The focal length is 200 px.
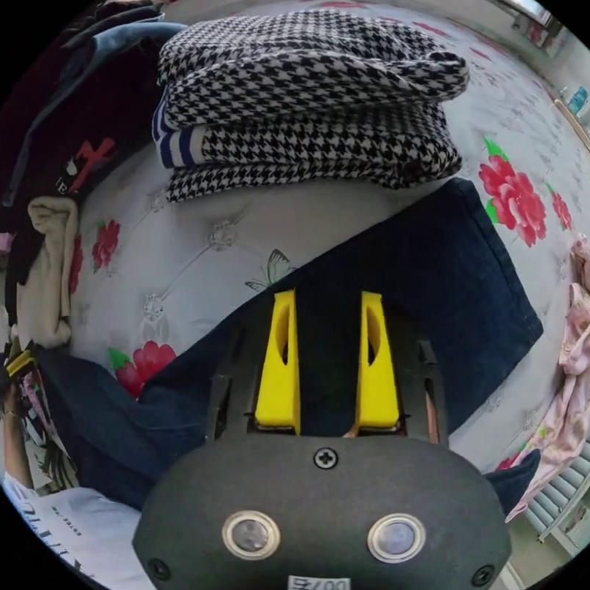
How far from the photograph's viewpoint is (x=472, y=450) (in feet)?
0.41

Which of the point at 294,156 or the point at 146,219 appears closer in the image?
the point at 294,156

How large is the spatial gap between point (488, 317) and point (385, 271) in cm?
11.8

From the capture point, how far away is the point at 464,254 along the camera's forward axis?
0.15m

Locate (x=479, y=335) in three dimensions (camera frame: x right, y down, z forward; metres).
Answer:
(0.172, 0.038, 0.141)

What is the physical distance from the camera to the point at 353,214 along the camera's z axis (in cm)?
18.0

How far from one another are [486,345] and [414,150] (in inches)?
7.57

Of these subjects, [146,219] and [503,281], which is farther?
[146,219]

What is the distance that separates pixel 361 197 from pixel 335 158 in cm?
4.6

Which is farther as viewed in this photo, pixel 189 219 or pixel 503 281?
pixel 189 219

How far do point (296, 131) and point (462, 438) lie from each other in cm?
33.7

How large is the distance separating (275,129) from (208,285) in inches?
6.25

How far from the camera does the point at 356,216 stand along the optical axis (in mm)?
179

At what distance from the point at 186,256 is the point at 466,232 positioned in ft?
0.96

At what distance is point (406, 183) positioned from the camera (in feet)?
0.52

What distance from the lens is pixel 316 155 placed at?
0.16 metres

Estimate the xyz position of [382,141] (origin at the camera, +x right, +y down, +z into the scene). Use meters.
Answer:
(0.070, -0.131, 0.136)

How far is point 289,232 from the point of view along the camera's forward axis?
0.19 m

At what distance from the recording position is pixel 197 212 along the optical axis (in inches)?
8.32

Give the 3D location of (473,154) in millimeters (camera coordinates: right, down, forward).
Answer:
(222, -187, 163)

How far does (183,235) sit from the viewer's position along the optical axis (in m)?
0.21
